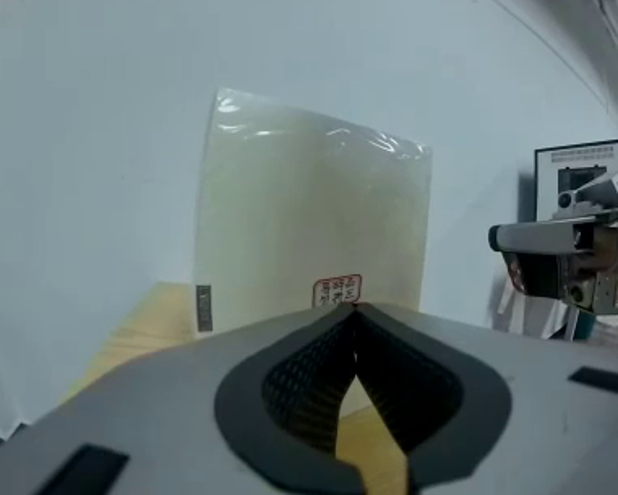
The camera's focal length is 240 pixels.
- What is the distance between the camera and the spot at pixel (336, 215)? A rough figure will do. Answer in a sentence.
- I'd say 20cm.
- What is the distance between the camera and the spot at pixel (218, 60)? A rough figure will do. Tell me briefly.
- Looks like 48cm.
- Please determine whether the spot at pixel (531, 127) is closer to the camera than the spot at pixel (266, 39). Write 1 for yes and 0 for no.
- 0
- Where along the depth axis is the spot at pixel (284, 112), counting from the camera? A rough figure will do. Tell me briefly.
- Depth: 17cm.
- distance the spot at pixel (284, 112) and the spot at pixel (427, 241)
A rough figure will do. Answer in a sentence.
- That's roughly 67cm.
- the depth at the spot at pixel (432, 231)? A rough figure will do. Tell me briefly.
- Roughly 70cm.
